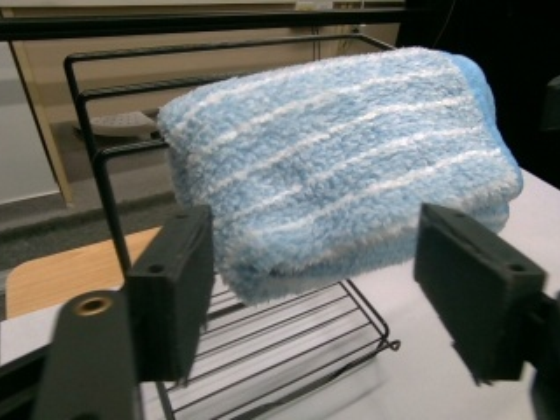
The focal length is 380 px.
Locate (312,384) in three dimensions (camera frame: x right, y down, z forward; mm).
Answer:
(29, 158, 343)

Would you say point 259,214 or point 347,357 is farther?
point 347,357

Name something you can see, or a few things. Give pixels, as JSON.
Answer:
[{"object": "black wire rack", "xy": [100, 174]}]

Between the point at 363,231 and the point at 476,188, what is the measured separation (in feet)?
0.17

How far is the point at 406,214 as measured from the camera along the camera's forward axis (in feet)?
0.46

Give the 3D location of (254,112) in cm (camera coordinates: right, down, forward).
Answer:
(-1.0, -3.7, 14.4)

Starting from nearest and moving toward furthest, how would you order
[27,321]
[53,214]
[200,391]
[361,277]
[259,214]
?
[259,214] < [200,391] < [27,321] < [361,277] < [53,214]

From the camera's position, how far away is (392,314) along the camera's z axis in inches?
16.27

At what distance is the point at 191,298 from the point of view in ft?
0.26

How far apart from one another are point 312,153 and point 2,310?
4.123ft

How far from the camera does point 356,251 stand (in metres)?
0.14

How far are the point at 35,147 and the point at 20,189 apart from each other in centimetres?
17.0

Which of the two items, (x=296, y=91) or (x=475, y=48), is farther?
(x=475, y=48)

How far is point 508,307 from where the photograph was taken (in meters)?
0.07

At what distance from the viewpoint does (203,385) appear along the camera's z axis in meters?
0.33

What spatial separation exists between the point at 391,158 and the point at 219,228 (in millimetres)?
70

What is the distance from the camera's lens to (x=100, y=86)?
125.9cm

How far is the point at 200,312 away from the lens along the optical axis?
87 mm
